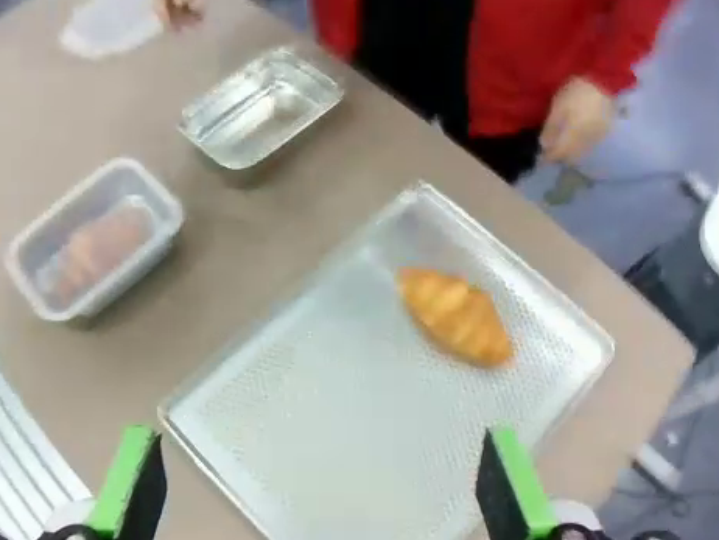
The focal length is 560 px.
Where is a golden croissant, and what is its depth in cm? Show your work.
Pixel: (459, 316)
Endpoints: (410, 268), (504, 361)
Apparent span = √((504 − 410)² + (361 − 268)²) = 132 px
Actual span ≈ 14.1 cm
Distance from the camera = focal length × actual span / apparent span = 560 × 14.1 / 132 = 59.8 cm
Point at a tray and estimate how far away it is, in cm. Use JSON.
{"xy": [335, 425], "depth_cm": 56.2}
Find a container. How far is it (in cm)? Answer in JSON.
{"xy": [112, 226], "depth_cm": 62.8}
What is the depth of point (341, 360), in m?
0.590
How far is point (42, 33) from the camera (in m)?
0.818
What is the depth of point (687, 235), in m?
1.196
